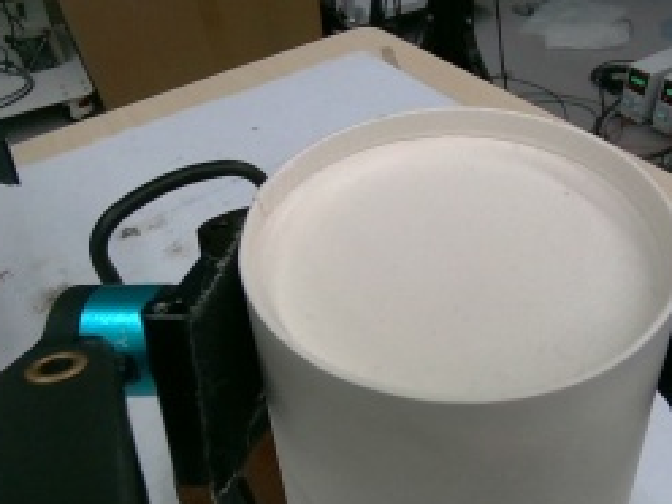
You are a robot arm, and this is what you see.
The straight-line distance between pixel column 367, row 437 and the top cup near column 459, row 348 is 16 mm.
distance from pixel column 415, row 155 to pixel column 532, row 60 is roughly 2201 mm
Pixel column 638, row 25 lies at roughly 2207 mm from the camera.
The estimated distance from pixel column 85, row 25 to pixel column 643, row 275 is 1973 mm.
